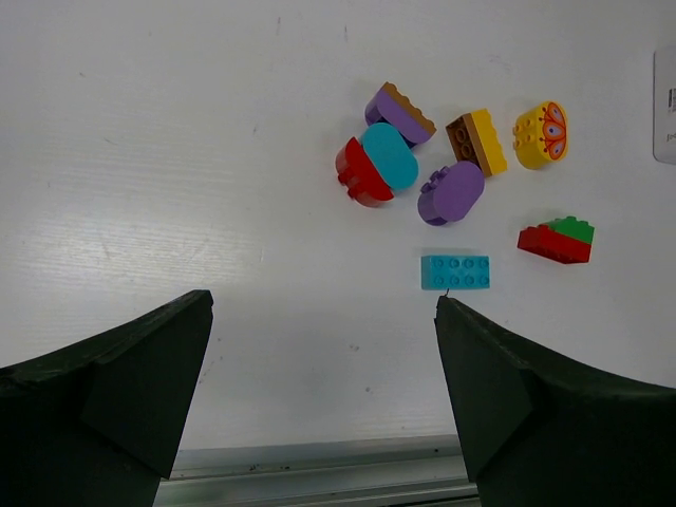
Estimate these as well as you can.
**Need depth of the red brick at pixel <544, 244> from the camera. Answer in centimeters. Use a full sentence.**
The red brick at pixel <544, 244> sits 40.3 centimeters from the camera.

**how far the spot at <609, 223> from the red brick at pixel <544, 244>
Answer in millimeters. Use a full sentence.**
The straight-line distance between the spot at <609, 223> and the red brick at pixel <544, 244> is 128 millimeters.

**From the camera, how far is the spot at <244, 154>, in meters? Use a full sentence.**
The estimated depth of the spot at <244, 154> from the camera is 0.358 meters.

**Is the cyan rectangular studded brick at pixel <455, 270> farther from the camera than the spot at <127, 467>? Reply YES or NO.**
YES

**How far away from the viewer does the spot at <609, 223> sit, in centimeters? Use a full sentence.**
The spot at <609, 223> appears at a camera distance of 46.7 centimeters.

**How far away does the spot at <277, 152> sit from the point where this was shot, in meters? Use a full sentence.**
Seen from the camera, the spot at <277, 152> lies at a depth of 0.366 meters.

